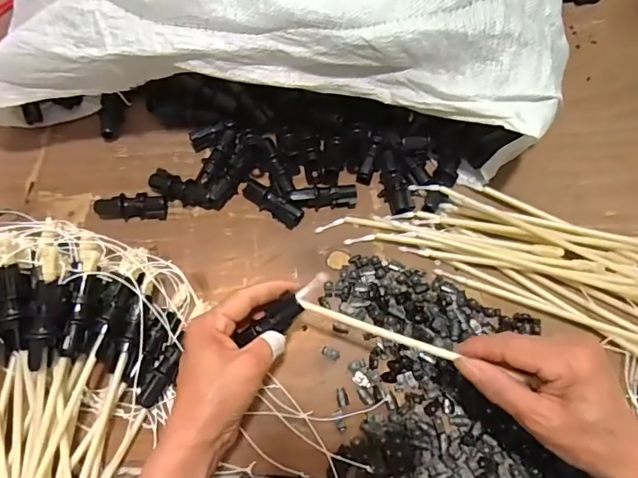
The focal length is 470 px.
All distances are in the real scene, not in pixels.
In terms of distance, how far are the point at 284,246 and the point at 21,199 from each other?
0.275 metres

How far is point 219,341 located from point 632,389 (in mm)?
334

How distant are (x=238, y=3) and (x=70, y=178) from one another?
10.16 inches

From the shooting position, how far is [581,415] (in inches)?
10.96

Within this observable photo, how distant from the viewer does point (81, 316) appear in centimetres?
37.4

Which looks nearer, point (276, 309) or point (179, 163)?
point (276, 309)

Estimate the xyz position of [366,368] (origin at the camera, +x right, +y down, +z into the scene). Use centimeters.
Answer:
(4.1, 11.2, 40.6)

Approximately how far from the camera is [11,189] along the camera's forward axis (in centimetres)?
48.1

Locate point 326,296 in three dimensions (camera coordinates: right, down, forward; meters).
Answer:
(0.007, 0.053, 0.434)

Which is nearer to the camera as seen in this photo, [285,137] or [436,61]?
[436,61]

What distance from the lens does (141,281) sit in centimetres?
39.9

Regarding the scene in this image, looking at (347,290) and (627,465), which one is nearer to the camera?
(627,465)

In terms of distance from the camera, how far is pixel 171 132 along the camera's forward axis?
0.505 metres

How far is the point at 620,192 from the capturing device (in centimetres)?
46.1

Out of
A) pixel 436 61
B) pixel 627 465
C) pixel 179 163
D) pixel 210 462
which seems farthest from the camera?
pixel 179 163

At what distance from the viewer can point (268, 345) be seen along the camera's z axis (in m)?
0.341

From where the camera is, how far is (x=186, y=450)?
29.6cm

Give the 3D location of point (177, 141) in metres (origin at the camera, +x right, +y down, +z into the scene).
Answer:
(-0.152, -0.105, 0.504)

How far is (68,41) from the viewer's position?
1.240 feet

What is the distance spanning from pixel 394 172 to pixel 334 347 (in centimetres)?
17.9

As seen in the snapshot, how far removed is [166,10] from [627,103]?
476 millimetres

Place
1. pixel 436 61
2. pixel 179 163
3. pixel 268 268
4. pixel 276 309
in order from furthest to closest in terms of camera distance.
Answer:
pixel 179 163, pixel 268 268, pixel 436 61, pixel 276 309

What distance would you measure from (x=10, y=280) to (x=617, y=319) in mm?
495
